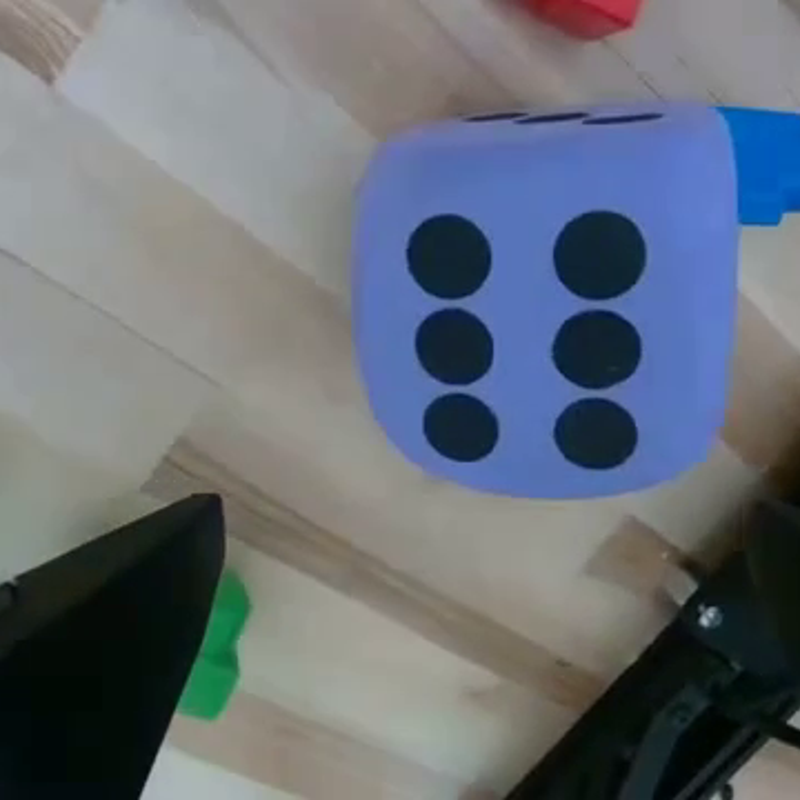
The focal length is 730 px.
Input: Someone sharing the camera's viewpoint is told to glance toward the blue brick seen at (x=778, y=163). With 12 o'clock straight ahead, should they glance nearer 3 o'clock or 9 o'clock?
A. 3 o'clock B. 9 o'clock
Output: A. 3 o'clock
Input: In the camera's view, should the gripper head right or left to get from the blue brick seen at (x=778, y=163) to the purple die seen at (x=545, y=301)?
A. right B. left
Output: B. left
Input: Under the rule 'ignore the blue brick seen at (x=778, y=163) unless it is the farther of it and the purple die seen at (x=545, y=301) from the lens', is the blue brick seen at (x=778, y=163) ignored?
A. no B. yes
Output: A. no
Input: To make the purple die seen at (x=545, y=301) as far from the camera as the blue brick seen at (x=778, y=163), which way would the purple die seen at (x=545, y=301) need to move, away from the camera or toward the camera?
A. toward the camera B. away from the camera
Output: B. away from the camera
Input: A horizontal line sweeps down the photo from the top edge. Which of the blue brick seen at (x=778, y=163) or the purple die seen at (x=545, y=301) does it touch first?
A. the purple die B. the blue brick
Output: B. the blue brick
